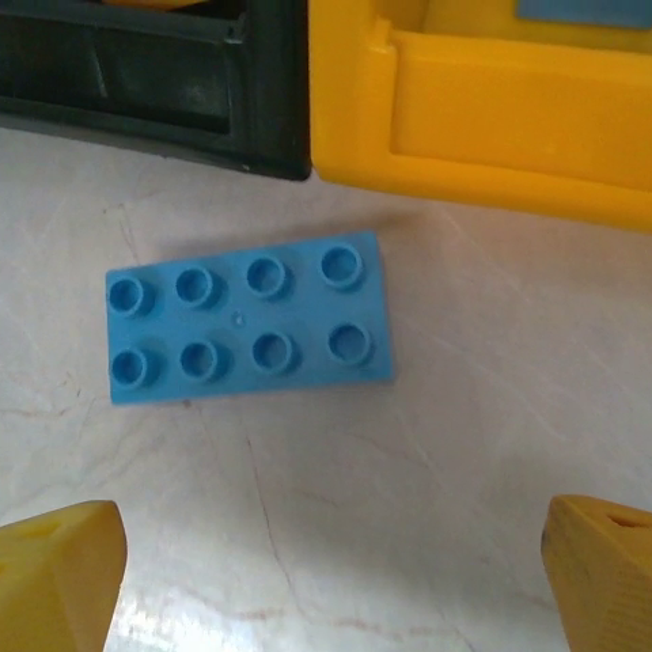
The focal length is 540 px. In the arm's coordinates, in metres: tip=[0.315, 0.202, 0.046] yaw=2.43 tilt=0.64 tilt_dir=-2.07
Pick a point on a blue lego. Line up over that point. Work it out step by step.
Blue lego: at (285, 315)
Spot straight below the gripper: (355, 499)
Error right in the image ≈ -0.011 m
Error up in the image ≈ 0.041 m
Image right, in the arm's axes = (cos(yaw), sin(yaw)) = (cos(2.43), sin(2.43)) = (-0.757, 0.653)
Image up, in the arm's axes = (-sin(yaw), cos(yaw)) = (-0.653, -0.757)
Move = error right × image right + error up × image up = -0.011 × (-0.757, 0.653) + 0.041 × (-0.653, -0.757) = (-0.018, -0.038) m
Goal = tip + move = (0.315, 0.202) + (-0.018, -0.038) = (0.297, 0.164) m
Distance to move = √((-0.018)² + (-0.038)²) = 0.042 m
Lined up before moving (within 0.02 m)? 0.042 ≥ 0.02, so no
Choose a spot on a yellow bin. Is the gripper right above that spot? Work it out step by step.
Yellow bin: at (458, 101)
Spot straight below the gripper: (355, 499)
Error right in the image ≈ 0.024 m
Error up in the image ≈ 0.071 m
Image right, in the arm's axes = (cos(yaw), sin(yaw)) = (cos(2.43), sin(2.43)) = (-0.757, 0.653)
Image up, in the arm's axes = (-sin(yaw), cos(yaw)) = (-0.653, -0.757)
Move = error right × image right + error up × image up = 0.024 × (-0.757, 0.653) + 0.071 × (-0.653, -0.757) = (-0.065, -0.038) m
Goal = tip + move = (0.315, 0.202) + (-0.065, -0.038) = (0.250, 0.164) m
Distance to move = √((-0.065)² + (-0.038)²) = 0.075 m
Lined up (within 0.02 m)? 0.075 ≥ 0.02, so no
